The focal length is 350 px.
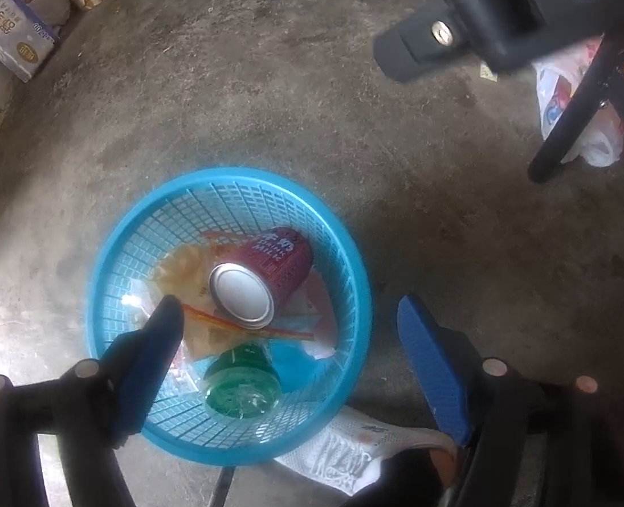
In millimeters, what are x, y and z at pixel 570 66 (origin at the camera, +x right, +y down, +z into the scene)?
(407, -267, 371)

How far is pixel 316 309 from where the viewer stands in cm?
35.4

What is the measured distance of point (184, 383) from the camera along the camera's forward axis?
10.42 inches

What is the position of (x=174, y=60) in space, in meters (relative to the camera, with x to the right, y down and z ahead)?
(-0.295, -0.407, 0.625)

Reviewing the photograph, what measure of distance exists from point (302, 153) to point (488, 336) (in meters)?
0.374

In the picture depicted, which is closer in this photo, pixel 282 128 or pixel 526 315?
pixel 526 315

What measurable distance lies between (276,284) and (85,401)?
8.17 inches

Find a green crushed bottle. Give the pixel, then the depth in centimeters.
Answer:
(242,381), 26.4 centimeters

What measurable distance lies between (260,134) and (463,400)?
1.735 ft

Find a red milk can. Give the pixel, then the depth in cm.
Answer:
(268, 273), 26.5 cm

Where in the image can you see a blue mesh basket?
(350,258)

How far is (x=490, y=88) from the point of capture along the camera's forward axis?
0.503 m

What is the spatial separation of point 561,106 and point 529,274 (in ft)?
1.026

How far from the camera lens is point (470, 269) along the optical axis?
432mm

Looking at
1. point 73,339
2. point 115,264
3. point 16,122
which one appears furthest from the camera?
point 16,122

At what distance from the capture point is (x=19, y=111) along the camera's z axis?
691 mm

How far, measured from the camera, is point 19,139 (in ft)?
2.136

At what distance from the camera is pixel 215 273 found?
0.897ft

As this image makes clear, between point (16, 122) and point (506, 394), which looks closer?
point (506, 394)

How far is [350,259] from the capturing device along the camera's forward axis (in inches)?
9.80
